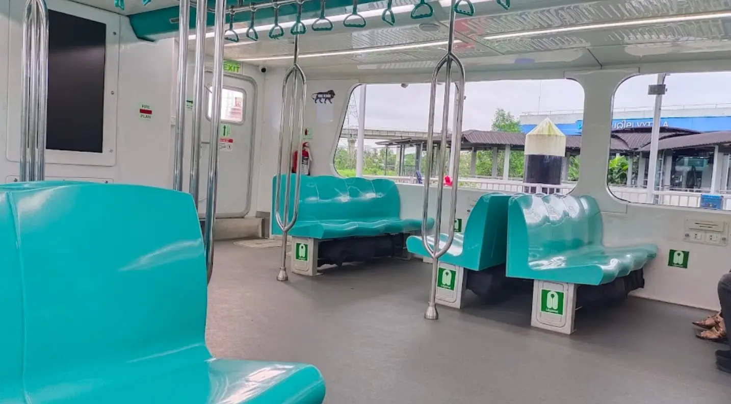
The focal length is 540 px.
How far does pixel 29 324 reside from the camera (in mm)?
1260

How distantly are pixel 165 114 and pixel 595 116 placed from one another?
415 centimetres

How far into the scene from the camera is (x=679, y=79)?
5.08 meters

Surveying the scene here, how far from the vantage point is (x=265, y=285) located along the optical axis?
4.56 metres

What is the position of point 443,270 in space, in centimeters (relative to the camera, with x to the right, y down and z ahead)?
(62, 54, 432)

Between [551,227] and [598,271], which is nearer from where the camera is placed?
[598,271]

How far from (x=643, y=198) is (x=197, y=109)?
4.71 meters

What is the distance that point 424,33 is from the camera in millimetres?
4723

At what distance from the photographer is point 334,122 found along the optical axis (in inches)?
280

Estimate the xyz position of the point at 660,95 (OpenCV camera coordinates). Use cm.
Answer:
(280, -101, 516)

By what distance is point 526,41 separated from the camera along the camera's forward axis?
4711 mm

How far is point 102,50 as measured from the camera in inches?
177

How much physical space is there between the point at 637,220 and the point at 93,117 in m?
4.93

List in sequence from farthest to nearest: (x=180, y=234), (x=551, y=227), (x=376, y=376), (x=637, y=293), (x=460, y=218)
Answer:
(x=460, y=218) → (x=637, y=293) → (x=551, y=227) → (x=376, y=376) → (x=180, y=234)

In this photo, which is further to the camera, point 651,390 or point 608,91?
point 608,91

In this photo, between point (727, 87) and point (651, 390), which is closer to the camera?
point (651, 390)

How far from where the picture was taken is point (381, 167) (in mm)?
7203

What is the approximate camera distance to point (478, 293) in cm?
432

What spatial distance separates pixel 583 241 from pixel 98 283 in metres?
4.32

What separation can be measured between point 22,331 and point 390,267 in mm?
4646

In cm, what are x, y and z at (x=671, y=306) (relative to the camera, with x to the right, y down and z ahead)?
(270, 92, 480)

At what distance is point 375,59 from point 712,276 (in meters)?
3.85

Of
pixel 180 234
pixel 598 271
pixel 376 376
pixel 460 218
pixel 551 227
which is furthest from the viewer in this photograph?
pixel 460 218
